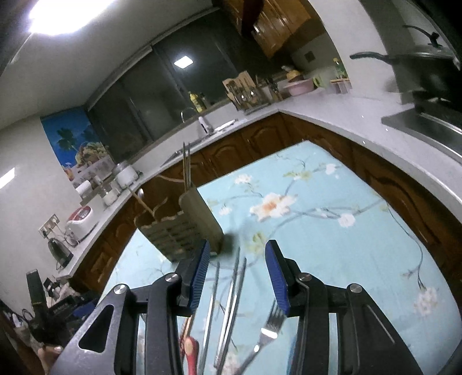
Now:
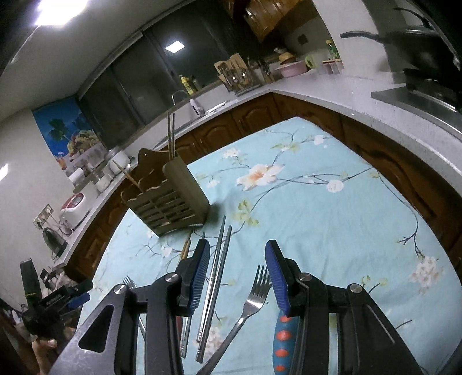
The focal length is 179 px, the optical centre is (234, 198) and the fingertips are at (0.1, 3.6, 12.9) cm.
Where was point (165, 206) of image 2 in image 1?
[180, 235]
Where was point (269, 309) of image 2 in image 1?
[283, 338]
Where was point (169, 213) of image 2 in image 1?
[184, 242]
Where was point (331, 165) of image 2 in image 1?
[343, 197]
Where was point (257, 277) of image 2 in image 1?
[272, 310]
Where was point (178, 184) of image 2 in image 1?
[193, 215]
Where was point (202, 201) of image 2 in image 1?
[216, 231]
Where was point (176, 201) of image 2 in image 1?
[191, 231]
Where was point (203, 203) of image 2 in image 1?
[217, 233]
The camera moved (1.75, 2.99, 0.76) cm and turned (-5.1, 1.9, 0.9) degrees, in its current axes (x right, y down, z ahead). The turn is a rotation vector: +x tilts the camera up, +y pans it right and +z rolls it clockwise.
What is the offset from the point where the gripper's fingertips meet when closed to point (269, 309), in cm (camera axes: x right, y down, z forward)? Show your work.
Same point in image 1: (283, 338)
Lens distortion: too large to triangulate
Estimated depth ≈ 16.9 cm
Right of the camera ≈ 3.9 cm
Down from the camera ≈ 12.4 cm
Offset = (right, down, depth) − fingertips = (3.9, 12.4, 16.9) − (0.1, 3.6, 12.9) = (3.8, 8.8, 4.0) cm
Between the fingers? no
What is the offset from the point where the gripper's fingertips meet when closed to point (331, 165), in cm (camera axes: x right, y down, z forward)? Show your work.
Same point in image 1: (343, 197)
Lens distortion: too large to triangulate
Estimated depth ≈ 29.2 cm
Right of the camera ≈ 17.9 cm
Down from the camera ≈ -6.1 cm
Offset = (right, down, depth) − fingertips = (17.9, -6.1, 29.2) − (0.1, 3.6, 12.9) = (17.8, -9.7, 16.3) cm
Between the fingers? no
